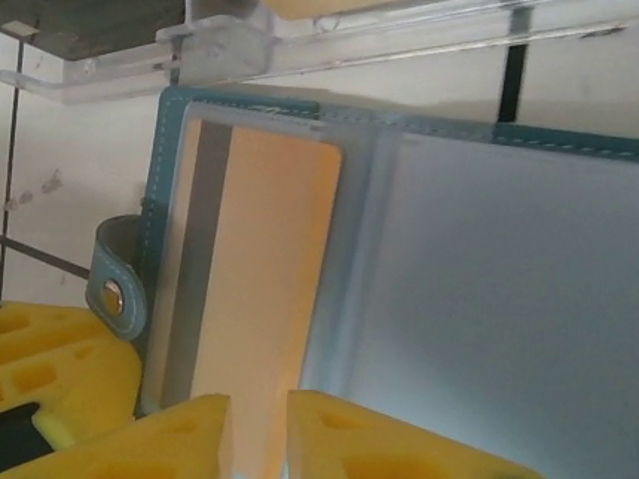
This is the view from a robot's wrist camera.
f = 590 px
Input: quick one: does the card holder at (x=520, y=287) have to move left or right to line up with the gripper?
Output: left
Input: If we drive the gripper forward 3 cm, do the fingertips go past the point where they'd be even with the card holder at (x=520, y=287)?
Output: yes
